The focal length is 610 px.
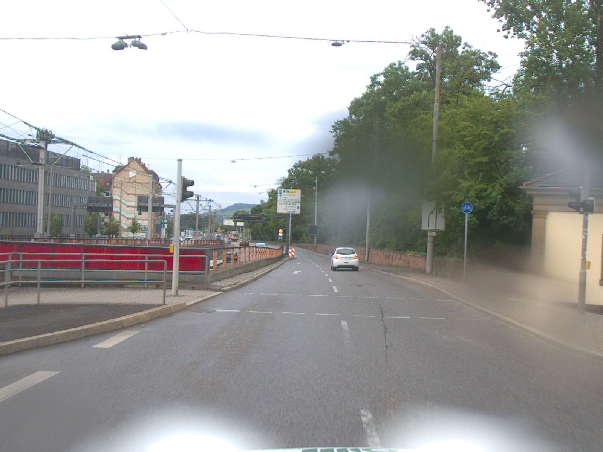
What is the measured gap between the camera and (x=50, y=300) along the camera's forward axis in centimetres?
1511

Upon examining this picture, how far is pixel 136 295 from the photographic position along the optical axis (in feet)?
54.8

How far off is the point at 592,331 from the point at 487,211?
1746cm

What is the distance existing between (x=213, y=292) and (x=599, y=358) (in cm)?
1175

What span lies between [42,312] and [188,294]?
16.9 feet

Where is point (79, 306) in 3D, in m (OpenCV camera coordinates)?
(-4.86, 1.67, 13.45)

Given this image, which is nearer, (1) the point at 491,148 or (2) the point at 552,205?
(2) the point at 552,205

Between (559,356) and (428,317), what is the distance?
198 inches

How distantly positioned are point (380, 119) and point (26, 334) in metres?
54.9

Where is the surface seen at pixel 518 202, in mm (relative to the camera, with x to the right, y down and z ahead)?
(11119, -1140, 30925)

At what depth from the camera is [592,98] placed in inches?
1485

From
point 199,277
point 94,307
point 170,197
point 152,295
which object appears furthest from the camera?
point 170,197

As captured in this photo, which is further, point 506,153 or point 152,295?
point 506,153

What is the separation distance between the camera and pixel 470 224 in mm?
27350

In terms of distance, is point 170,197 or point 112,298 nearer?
point 112,298

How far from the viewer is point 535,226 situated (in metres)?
22.7

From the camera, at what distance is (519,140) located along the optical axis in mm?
28848

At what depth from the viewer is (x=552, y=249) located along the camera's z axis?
2262 cm

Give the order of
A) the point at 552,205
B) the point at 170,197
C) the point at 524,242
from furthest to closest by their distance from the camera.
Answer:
1. the point at 170,197
2. the point at 524,242
3. the point at 552,205

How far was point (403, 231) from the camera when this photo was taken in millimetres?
46459

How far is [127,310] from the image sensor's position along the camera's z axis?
12332 millimetres

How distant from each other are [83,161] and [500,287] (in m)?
28.6

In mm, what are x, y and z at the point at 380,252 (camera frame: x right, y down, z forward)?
(8091, 2618, 62521)
